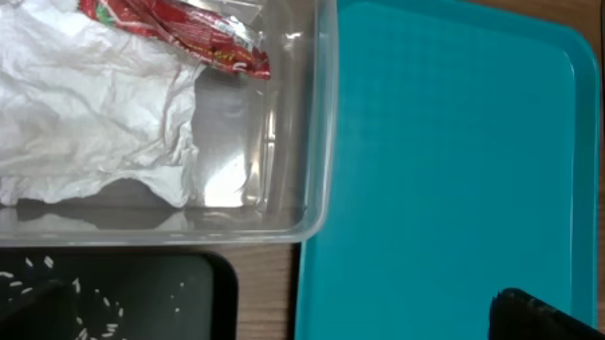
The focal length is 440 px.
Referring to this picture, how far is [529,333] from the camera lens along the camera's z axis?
0.085m

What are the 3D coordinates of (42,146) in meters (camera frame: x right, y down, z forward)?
(-0.165, -0.015, 0.268)

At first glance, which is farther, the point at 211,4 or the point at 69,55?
the point at 211,4

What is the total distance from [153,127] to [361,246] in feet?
0.628

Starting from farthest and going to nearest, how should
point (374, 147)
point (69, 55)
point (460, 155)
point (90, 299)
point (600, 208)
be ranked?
point (600, 208)
point (460, 155)
point (374, 147)
point (90, 299)
point (69, 55)

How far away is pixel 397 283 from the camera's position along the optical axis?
1.227 feet

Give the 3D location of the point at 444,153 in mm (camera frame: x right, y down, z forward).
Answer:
(127, -15, 395)

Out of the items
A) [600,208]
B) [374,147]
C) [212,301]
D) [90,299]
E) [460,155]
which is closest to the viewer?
[90,299]

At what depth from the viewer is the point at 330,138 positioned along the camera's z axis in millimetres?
247

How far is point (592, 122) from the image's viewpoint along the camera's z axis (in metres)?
0.443

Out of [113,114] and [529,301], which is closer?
[529,301]

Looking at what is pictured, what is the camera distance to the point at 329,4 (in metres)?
0.248

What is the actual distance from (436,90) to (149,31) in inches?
9.86

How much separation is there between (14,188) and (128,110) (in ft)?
0.277

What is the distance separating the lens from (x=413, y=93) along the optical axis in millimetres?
387

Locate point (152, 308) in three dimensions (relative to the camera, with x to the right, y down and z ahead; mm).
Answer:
(-106, 98, 307)

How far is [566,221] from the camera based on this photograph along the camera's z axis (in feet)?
1.445

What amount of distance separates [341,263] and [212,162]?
13.2 centimetres

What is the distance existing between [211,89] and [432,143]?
20.0cm

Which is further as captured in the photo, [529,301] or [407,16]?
[407,16]

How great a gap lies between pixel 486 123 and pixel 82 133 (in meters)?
0.344

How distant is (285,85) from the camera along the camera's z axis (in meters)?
0.342

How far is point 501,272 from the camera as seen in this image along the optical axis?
41.1cm
